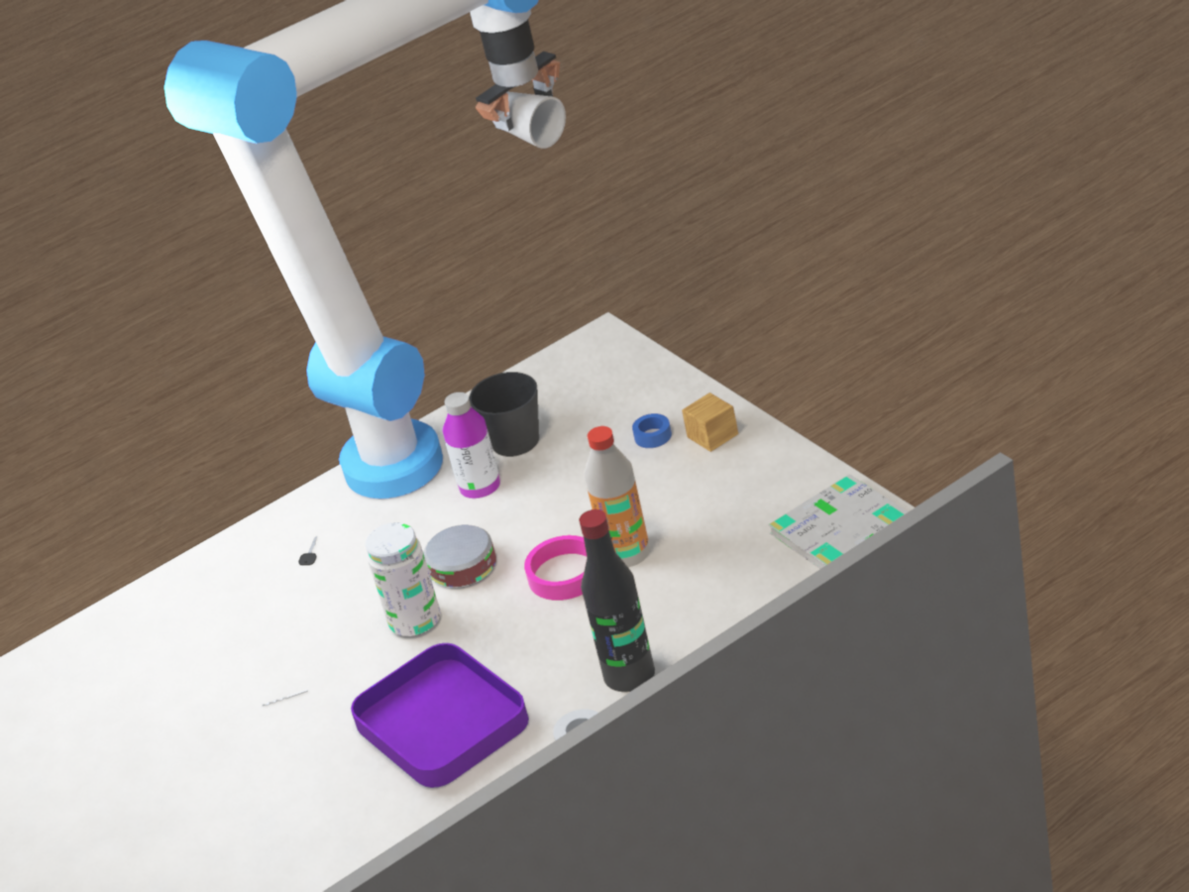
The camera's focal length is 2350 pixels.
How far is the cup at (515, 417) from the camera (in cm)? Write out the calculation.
Real size ≈ 11.0 cm
Opposite edges: (494, 375), (531, 449)
Size in the image = √((531 − 494)² + (449 − 375)²) = 83 px
Distance = focal length × real size / size in the image = 2350 × 11.0 / 83 = 311.4 cm
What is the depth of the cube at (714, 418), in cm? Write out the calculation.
Real size ≈ 7.2 cm
Opposite edges: (686, 436), (733, 407)
Size in the image = √((733 − 686)² + (436 − 407)²) = 55 px
Distance = focal length × real size / size in the image = 2350 × 7.2 / 55 = 307.6 cm
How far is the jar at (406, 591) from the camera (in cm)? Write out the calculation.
Real size ≈ 13.9 cm
Opposite edges: (385, 524), (419, 633)
Size in the image = √((419 − 385)² + (633 − 524)²) = 114 px
Distance = focal length × real size / size in the image = 2350 × 13.9 / 114 = 286.5 cm
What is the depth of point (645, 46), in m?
5.46
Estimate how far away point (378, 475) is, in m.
2.98
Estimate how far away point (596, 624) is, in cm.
258.0
